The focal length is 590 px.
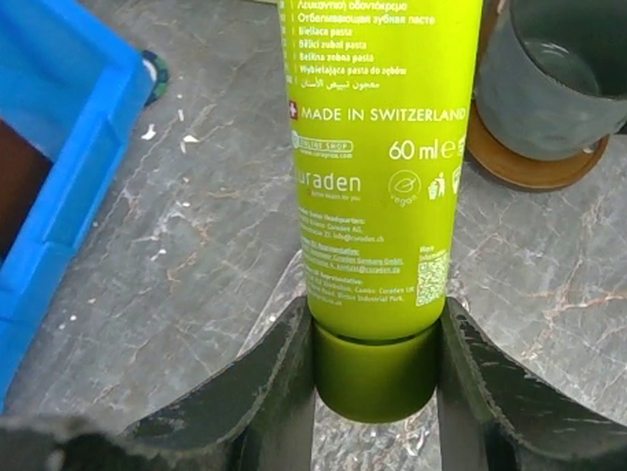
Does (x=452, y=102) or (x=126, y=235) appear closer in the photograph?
(x=452, y=102)

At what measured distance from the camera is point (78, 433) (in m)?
0.04

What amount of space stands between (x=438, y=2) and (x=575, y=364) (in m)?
0.30

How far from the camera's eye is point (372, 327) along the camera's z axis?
11.8 centimetres

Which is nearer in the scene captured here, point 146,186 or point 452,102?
point 452,102

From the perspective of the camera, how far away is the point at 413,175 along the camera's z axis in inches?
4.12

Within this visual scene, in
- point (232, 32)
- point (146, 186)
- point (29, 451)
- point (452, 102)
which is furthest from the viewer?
point (232, 32)

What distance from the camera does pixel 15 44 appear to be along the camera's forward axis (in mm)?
349

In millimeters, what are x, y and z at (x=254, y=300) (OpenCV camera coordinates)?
(-33, 38, 353)

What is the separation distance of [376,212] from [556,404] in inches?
1.83

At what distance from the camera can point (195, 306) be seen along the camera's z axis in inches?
13.90

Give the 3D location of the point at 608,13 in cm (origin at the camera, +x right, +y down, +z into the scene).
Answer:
(16.2, -12.2, 30.7)

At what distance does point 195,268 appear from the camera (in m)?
0.36

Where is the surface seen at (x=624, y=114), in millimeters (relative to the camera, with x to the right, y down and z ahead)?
(153, -60, 275)

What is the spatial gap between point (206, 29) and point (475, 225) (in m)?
0.22

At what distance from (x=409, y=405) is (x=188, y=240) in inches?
11.65

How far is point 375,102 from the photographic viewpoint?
0.10 meters

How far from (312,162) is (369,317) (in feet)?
0.11

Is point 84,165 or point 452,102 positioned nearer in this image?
point 452,102

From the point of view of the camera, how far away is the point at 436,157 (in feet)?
0.34

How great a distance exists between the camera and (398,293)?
11.3cm

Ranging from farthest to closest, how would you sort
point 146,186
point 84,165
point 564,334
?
point 146,186 > point 564,334 > point 84,165

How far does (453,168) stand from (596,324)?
287mm
